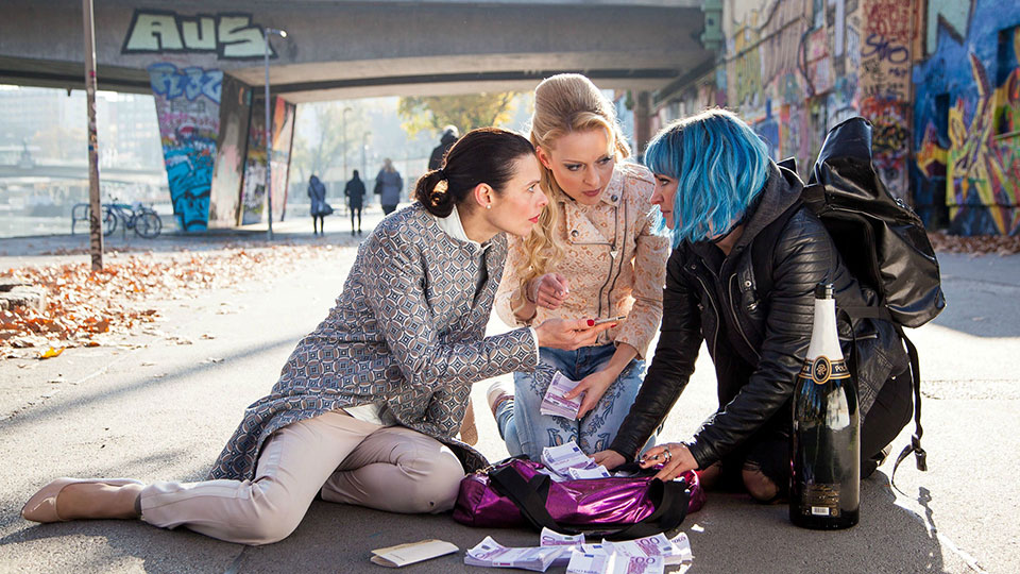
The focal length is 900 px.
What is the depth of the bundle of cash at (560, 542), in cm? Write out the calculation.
Opposite edges: (539, 543), (586, 543)
Physical span ≈ 15.1 cm
Span in the image = 586 − 539 = 47 px
Depth = focal length × physical span / span in the image = 900 × 15.1 / 47 = 289.1 cm
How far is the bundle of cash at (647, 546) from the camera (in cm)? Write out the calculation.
Opposite edges: (614, 549), (689, 543)
Physical span ≈ 23.9 cm
Span in the image = √((689 − 614)² + (549 − 543)²) = 75 px
Depth = focal length × physical span / span in the image = 900 × 23.9 / 75 = 286.8 cm
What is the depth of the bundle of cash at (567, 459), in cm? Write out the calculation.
Opposite edges: (542, 464), (586, 454)
Physical span ≈ 17.1 cm
Span in the image = √((586 − 542)² + (464 − 454)²) = 45 px
Depth = focal length × physical span / span in the image = 900 × 17.1 / 45 = 342.0 cm
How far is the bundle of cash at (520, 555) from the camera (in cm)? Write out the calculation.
Opposite edges: (467, 550), (559, 559)
Physical span ≈ 29.1 cm
Span in the image = √((559 − 467)² + (559 − 550)²) = 92 px
Depth = focal length × physical span / span in the image = 900 × 29.1 / 92 = 284.7 cm
